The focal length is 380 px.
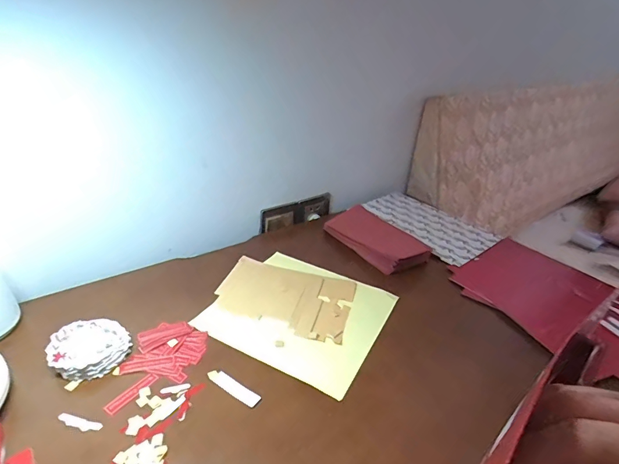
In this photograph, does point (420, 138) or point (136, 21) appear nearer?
point (136, 21)

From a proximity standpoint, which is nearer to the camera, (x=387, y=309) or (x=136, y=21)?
(x=387, y=309)

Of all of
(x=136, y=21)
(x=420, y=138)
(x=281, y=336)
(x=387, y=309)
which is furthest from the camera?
(x=420, y=138)

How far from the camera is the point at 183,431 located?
0.377 m

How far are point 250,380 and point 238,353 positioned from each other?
0.044m

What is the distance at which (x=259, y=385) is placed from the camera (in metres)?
0.428

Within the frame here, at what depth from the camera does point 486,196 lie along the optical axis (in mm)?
1137

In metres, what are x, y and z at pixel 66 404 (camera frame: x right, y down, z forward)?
(-0.249, 0.177, 0.395)

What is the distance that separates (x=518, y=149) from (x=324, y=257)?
96.4 cm

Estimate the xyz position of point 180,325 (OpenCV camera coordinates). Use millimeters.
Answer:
(-167, 121, 496)

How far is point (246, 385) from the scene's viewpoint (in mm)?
428

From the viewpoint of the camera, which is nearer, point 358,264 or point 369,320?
point 369,320

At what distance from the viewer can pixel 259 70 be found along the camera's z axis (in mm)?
741

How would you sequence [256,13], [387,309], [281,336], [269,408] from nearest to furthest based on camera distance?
[269,408]
[281,336]
[387,309]
[256,13]

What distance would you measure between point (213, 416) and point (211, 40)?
0.649 m

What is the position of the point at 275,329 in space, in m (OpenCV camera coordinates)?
(-0.045, 0.128, 0.504)

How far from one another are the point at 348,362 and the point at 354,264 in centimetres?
22.1

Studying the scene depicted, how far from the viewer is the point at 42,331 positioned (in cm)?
48.4

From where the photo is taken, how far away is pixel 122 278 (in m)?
0.569

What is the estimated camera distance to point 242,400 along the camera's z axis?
41.0 centimetres

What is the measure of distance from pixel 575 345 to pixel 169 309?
0.611 m

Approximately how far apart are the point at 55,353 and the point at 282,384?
252 mm

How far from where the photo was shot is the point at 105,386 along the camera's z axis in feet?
1.367
